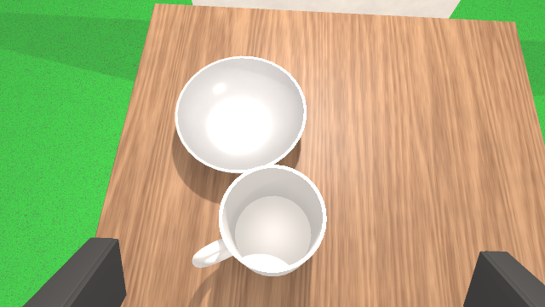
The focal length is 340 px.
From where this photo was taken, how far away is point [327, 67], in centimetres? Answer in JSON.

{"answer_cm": 46.4}

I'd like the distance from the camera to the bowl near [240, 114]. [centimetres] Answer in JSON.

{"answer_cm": 43.4}

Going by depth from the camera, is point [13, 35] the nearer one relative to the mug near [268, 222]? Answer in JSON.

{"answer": false}

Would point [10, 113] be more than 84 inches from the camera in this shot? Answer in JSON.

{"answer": false}

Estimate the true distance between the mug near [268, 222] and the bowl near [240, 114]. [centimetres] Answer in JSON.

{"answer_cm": 14.1}

